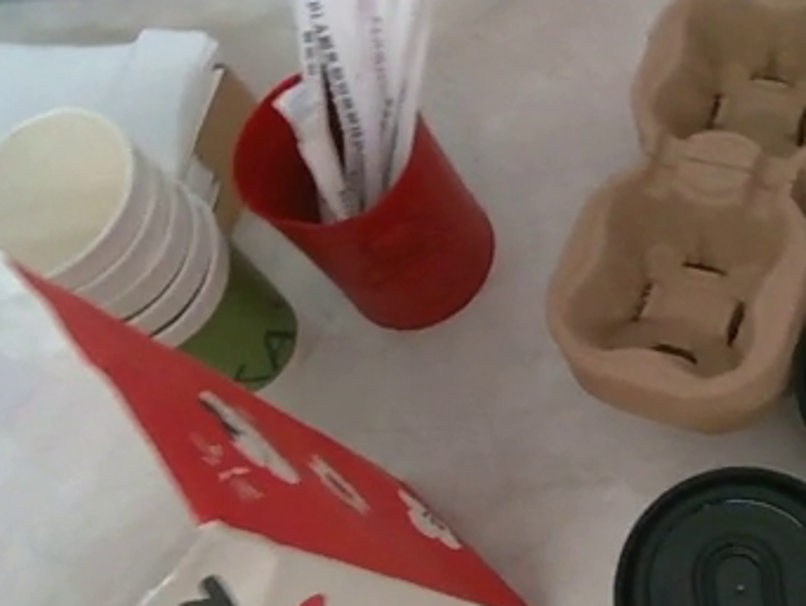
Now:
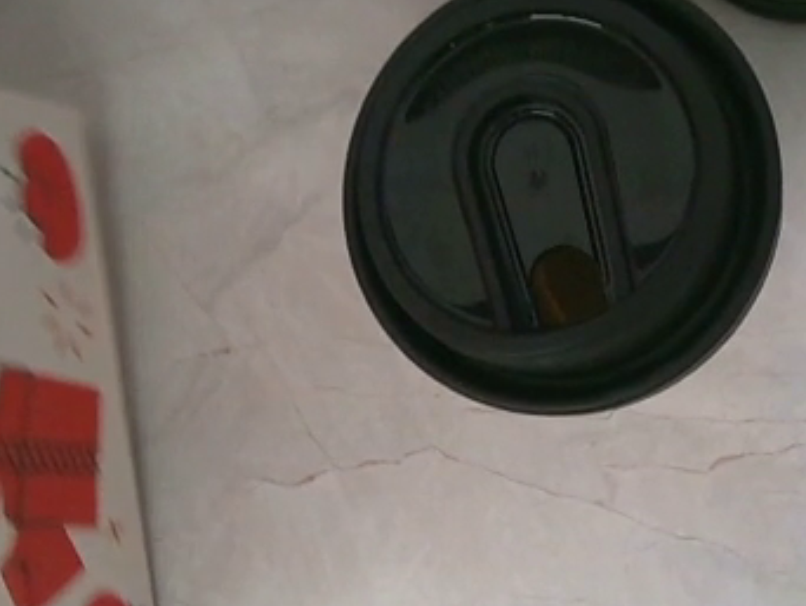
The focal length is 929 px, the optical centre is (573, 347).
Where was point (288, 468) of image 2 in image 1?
out of view
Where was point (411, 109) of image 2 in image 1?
[670, 538]
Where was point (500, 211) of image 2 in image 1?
out of view
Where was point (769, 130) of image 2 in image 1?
out of view
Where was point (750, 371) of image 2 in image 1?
out of view
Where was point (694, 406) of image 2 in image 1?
out of view
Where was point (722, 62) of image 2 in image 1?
out of view
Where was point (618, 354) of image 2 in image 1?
out of view
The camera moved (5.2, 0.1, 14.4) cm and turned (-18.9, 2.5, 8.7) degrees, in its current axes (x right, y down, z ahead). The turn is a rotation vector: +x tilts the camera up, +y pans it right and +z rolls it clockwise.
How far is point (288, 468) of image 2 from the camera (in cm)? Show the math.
Match in image 1: out of view, so can't triangulate
Depth ≈ 31.5 cm
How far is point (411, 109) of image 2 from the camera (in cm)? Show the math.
Match in image 1: (670, 538)
Lens distortion: small
Corrected for the turn = (670, 538) rotated by (18.9, -2.5, -8.7) degrees = (632, 216)
Shift in x = 632 - 411 = 221 px
Pixels from centre = 632 - 573 = 59 px
Depth = (focal length × move right - pixels from centre × move ahead) / shift = (929 × 5.2 - 59 × 14.4) / 221 = (4830.8 - 849.6) / 221 = 3981.2 / 221 = 18.0 cm
